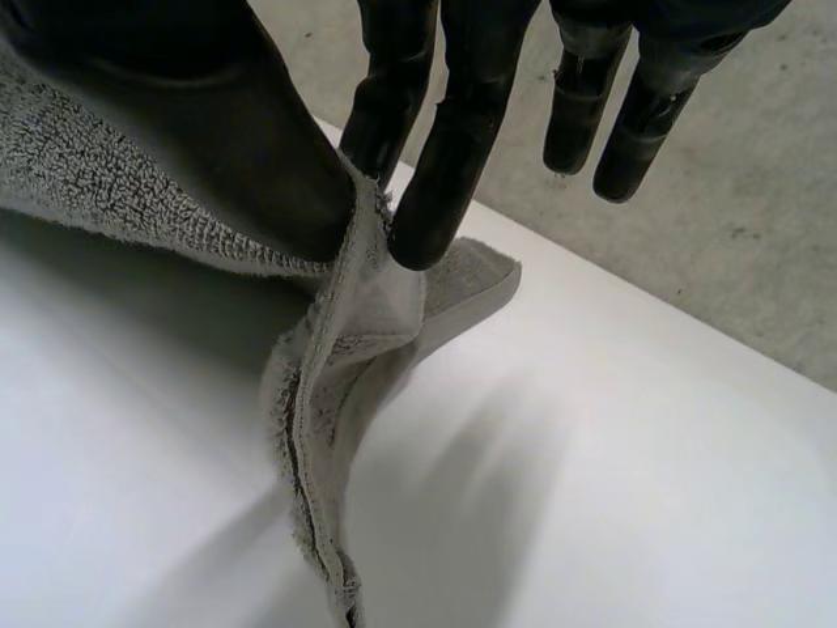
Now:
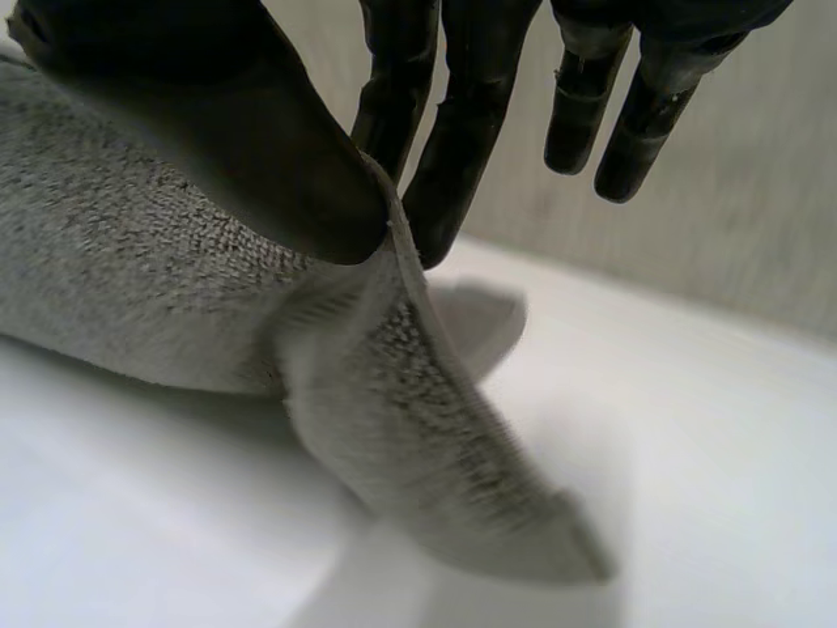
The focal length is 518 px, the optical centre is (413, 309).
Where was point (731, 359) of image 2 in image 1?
[703, 364]
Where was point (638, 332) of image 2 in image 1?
[622, 322]
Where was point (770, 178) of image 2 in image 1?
[782, 200]
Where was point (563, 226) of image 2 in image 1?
[573, 208]
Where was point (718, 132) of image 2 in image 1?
[744, 145]
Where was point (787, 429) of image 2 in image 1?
[737, 437]
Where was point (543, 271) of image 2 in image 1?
[545, 247]
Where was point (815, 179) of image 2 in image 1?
[824, 210]
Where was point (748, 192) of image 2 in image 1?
[758, 210]
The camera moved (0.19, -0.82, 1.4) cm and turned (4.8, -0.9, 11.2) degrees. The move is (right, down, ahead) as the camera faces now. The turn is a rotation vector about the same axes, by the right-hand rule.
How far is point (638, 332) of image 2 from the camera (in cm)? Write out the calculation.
Same point in image 1: (622, 322)
Lens distortion: small
Corrected for the turn = (622, 322) rotated by (-4.8, 0.9, -11.2) degrees = (635, 323)
Shift in y = 323 - 332 = -9 px, too small to triangulate
Estimated depth ≈ 50.2 cm
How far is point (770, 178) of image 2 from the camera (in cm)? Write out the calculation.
Same point in image 1: (782, 200)
Lens distortion: small
Corrected for the turn = (782, 200) rotated by (-4.8, 0.9, -11.2) degrees = (763, 174)
Shift in x = 763 - 770 = -7 px, too small to triangulate
Estimated depth ≈ 52.8 cm
